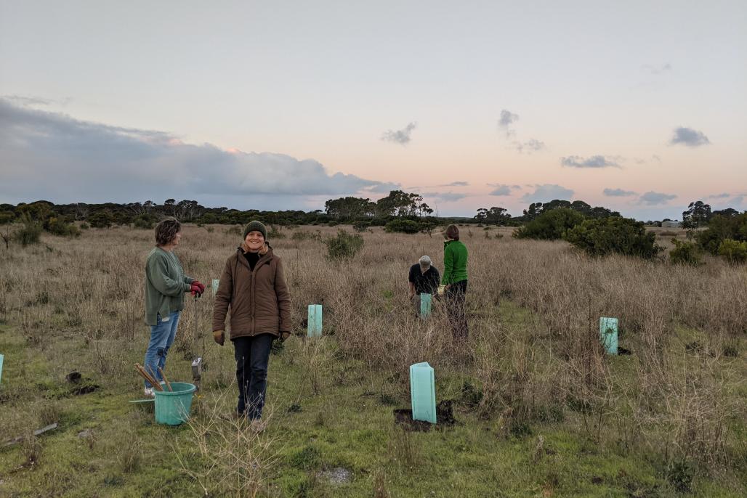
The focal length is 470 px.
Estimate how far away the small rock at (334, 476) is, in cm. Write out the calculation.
Edges: (320, 475), (351, 475)
Actual span ≈ 22.2 cm
Apparent span = 351 − 320 = 31 px
Distance from the camera = focal length × actual span ÷ apparent span = 470 × 22.2 ÷ 31 = 336.6 cm
